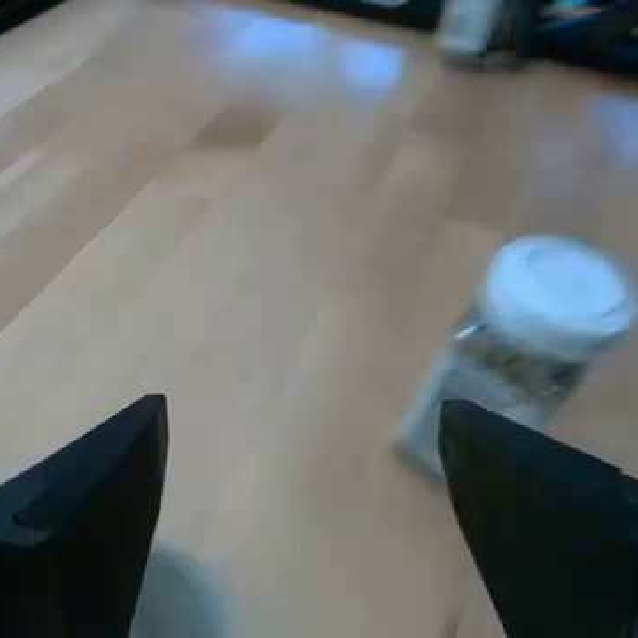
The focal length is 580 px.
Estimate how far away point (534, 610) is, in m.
0.077
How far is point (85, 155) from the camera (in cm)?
40.7
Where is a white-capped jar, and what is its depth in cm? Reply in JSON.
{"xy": [557, 307], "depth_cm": 17.1}
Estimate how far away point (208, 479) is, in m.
0.247
